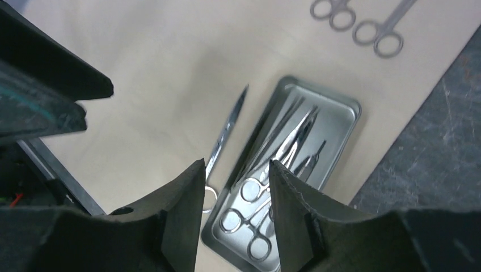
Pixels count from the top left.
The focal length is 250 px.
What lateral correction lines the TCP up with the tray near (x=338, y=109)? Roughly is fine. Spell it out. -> Right one hundred eight millimetres
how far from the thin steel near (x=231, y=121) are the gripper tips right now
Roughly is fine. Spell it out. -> One hundred fifty millimetres
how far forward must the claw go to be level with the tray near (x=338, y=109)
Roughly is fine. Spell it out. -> One hundred seven millimetres
